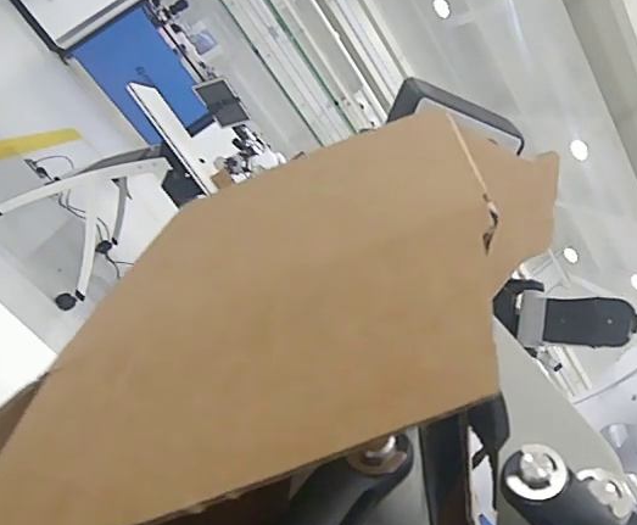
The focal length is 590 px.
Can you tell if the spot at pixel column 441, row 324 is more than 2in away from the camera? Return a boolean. true
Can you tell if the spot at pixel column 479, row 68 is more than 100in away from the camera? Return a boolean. true
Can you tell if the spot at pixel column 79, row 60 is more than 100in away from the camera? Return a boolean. true
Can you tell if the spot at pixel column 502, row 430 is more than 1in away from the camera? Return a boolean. true
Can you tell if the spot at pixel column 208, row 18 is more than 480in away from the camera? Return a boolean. false
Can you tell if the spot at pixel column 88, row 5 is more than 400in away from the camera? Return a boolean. false
